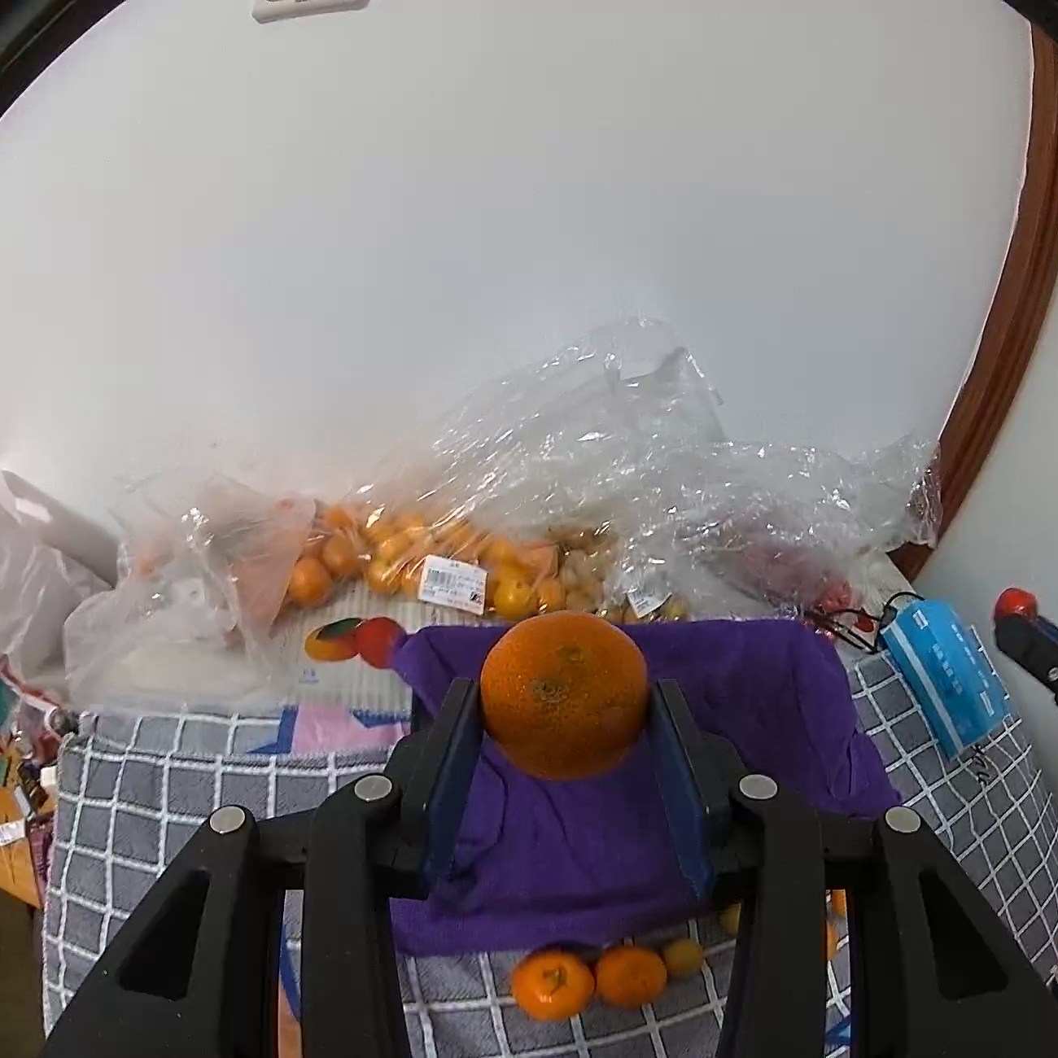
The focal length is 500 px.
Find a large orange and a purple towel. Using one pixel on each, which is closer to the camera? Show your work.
Large orange: pixel (565, 681), depth ≈ 10.1 cm
Purple towel: pixel (552, 861), depth ≈ 25.9 cm
Depths: 10.1 < 25.9
Closer to the camera: large orange
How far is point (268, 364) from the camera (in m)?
0.33
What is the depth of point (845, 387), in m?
0.46
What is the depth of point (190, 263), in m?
0.25
